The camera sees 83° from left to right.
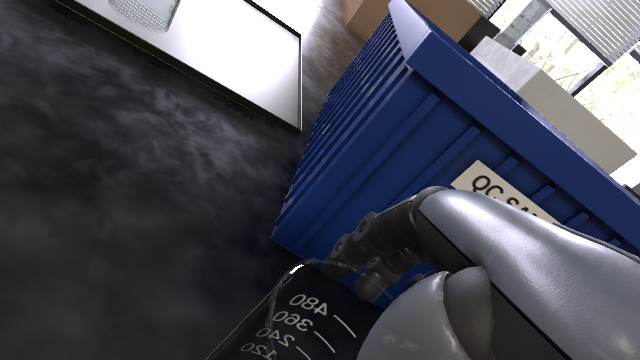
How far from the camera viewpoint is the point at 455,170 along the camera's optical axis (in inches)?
11.41

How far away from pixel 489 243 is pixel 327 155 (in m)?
0.270

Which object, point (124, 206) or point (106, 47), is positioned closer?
point (124, 206)

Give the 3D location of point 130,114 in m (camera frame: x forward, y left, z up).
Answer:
(0.361, 0.189, 0.065)

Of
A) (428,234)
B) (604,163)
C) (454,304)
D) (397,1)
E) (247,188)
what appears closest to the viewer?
(454,304)

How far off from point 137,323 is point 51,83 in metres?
0.240

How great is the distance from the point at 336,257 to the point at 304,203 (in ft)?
0.459

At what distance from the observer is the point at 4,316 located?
0.632ft

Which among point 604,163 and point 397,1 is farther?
point 604,163

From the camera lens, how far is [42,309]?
0.205 meters

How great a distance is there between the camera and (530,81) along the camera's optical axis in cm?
72.5

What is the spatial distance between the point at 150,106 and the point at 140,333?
248 millimetres

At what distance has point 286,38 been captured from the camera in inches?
34.20

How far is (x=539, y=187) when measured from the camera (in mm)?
287

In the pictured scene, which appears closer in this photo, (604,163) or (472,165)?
(472,165)

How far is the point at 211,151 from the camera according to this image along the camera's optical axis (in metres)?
0.396

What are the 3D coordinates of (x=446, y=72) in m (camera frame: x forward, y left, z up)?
(0.244, -0.085, 0.073)

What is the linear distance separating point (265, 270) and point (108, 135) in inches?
7.31

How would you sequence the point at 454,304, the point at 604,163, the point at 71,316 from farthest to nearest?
1. the point at 604,163
2. the point at 71,316
3. the point at 454,304

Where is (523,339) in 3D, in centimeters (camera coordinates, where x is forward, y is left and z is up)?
(6.2, -3.5, -2.7)

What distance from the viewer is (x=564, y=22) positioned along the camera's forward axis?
375.6 centimetres

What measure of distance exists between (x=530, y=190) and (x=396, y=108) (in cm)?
12.9

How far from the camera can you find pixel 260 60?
66.7cm
